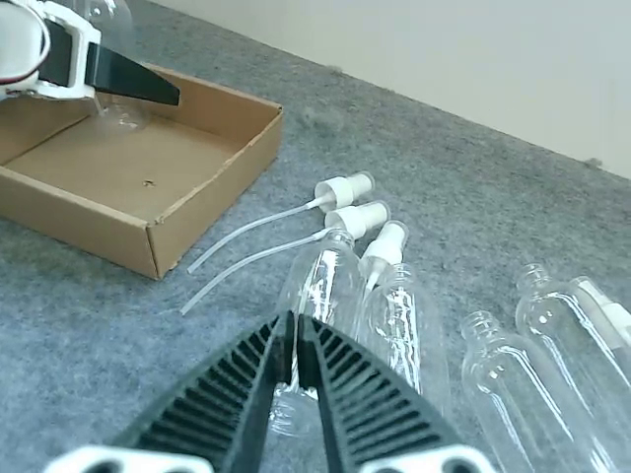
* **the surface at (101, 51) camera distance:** 24.8 cm
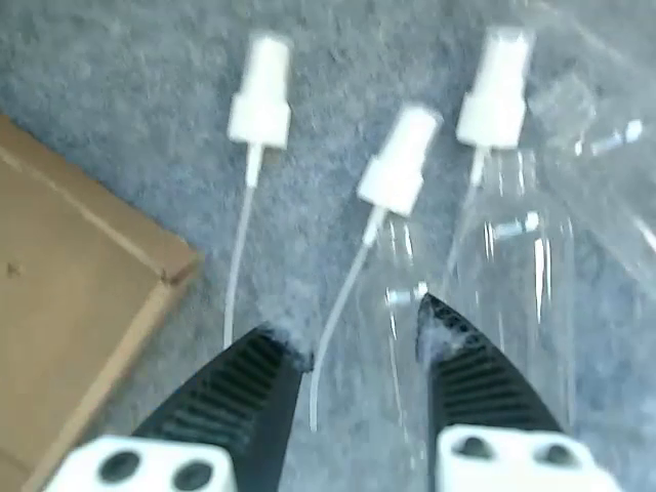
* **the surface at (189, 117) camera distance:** 19.3 cm
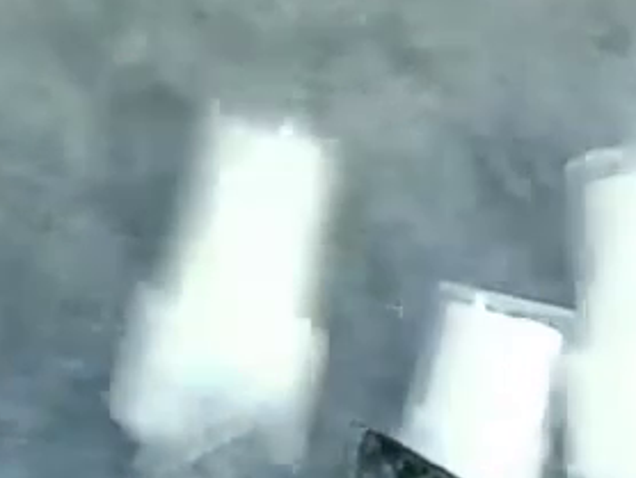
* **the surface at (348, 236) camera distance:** 13.0 cm
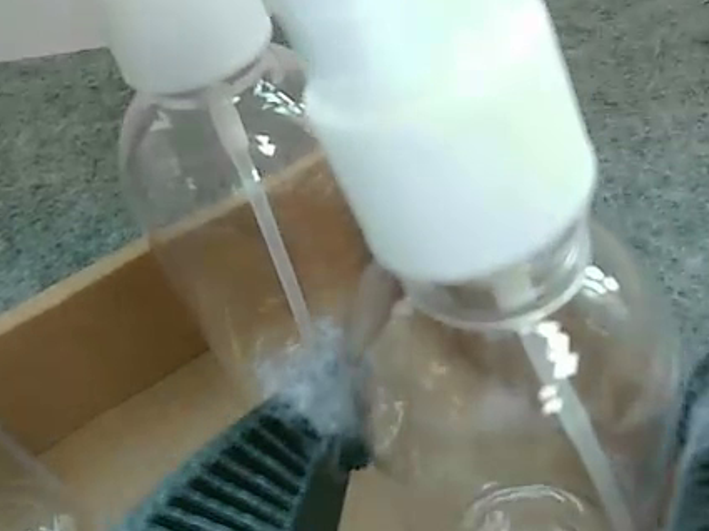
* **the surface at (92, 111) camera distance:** 29.7 cm
